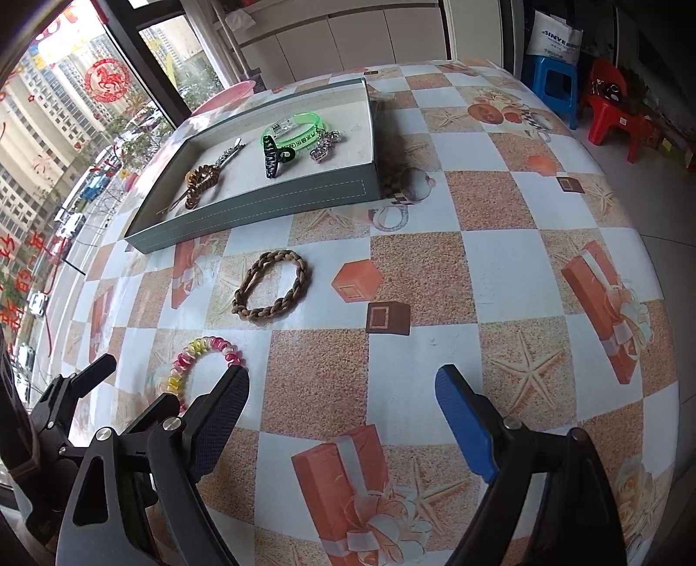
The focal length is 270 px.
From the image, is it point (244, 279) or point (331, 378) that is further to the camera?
point (244, 279)

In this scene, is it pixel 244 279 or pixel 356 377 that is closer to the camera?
pixel 356 377

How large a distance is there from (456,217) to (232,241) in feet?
0.607

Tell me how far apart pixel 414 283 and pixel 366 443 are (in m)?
0.097

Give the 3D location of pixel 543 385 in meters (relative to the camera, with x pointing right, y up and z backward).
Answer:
(0.113, -0.049, -0.111)

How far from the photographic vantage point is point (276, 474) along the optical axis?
0.422 feet

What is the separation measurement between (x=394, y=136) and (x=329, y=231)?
0.444ft

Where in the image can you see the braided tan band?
[272,285]

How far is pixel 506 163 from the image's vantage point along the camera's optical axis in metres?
0.182

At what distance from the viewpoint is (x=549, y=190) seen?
15.9cm

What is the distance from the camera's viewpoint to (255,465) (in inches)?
5.25

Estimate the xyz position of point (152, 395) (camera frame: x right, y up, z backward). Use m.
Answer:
(-0.159, -0.083, -0.174)

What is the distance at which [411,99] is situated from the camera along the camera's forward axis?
0.263m

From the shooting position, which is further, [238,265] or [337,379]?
[238,265]

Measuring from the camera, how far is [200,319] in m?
0.192

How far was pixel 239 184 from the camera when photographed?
25.3 cm

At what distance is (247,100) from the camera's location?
424 mm

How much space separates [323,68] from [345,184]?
1492 millimetres
